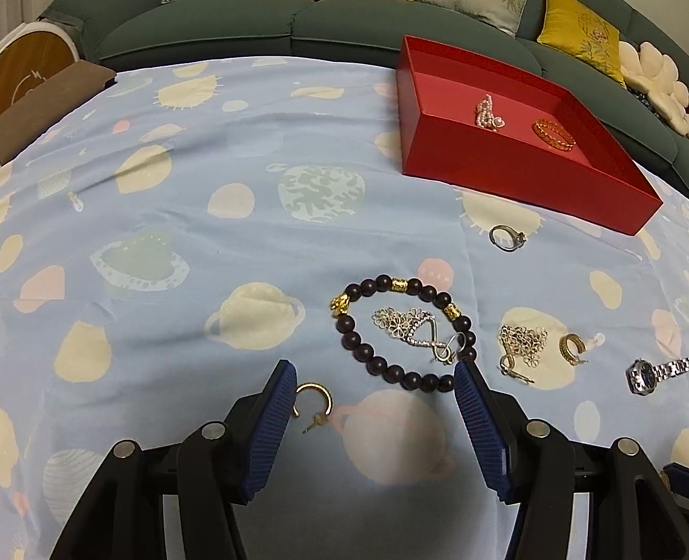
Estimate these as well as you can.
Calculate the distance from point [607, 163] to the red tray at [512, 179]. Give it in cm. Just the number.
18.4
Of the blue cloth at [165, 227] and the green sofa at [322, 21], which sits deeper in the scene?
green sofa
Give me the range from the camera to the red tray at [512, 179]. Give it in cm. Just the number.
19.7
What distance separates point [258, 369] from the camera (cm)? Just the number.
13.0
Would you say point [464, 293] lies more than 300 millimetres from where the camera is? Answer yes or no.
No
